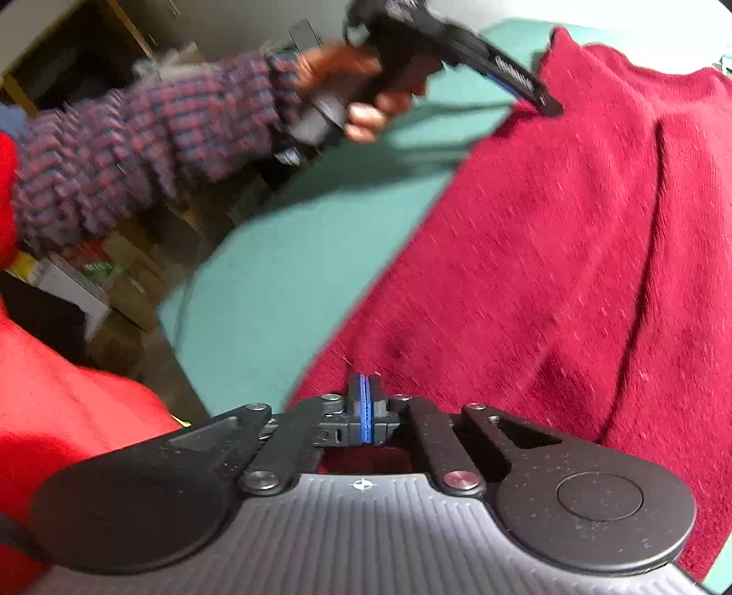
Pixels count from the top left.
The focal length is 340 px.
> how far away is point column 224, row 283 from the camera in this shot
Report lengths in centimeters. A rough figure will do. Digits only.
31
> how far away is point column 451, row 329 from the camera in this shot
Report lengths in centimeters. A rough figure will do. Digits only.
18
> how far away is point column 339, row 165 from the camera in this shot
Report lengths in centimeters. A rough figure will do. Digits only.
34
> how far away is point column 621, row 461 from the camera in this shot
Report lengths in centimeters. A rough figure will do. Digits only.
5
> how far away is point column 530, row 262 from the camera in this shot
Report lengths in centimeters. A rough figure will do. Digits only.
17
> how far away is point column 359, row 89 from the camera in this shot
Report lengths in centimeters. A rough figure will do. Digits only.
22
> What distance separates point column 333, row 321 from the camera? Report lengths in centimeters. A rough figure will do. Digits only.
23
> What is the true 3D distance from point column 451, row 329 to point column 621, row 461? Report lengths in centimeters. A rough figure will do. Digits only.
12
